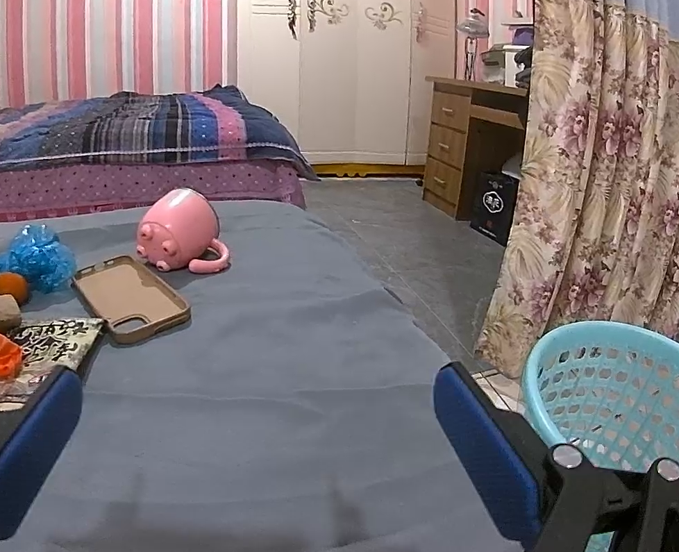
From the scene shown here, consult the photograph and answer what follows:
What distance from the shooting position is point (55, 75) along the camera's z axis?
2.417 m

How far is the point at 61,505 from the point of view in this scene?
17.6 cm

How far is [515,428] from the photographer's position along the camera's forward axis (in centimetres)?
8.5

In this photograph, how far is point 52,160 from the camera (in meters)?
1.064

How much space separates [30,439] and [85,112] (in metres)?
2.075

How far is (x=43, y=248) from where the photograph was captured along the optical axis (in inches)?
13.59

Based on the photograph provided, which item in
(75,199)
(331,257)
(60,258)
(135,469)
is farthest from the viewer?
(75,199)

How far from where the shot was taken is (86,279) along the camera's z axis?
392 mm

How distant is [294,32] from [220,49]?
76.0 cm

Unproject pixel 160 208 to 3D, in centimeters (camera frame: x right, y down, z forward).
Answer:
(-18.7, -7.0, 41.8)

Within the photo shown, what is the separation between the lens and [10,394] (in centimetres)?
21.8

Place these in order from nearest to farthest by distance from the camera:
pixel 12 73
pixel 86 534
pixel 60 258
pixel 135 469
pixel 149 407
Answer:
pixel 86 534, pixel 135 469, pixel 149 407, pixel 60 258, pixel 12 73

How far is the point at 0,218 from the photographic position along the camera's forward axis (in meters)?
1.067

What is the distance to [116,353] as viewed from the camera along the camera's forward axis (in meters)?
0.300

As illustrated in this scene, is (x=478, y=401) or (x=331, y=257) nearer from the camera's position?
(x=478, y=401)

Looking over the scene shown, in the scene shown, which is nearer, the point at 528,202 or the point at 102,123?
the point at 528,202

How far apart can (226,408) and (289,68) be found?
8.578 ft

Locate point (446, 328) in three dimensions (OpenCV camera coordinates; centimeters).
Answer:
(34.2, 16.7, 131.9)

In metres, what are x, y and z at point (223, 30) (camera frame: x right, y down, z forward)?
(-0.807, -1.834, 2.737)

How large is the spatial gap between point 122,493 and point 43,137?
136.4 cm

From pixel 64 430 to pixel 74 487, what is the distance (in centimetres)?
15.7

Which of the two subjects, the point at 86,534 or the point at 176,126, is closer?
the point at 86,534

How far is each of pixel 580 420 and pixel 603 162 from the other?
65.8cm
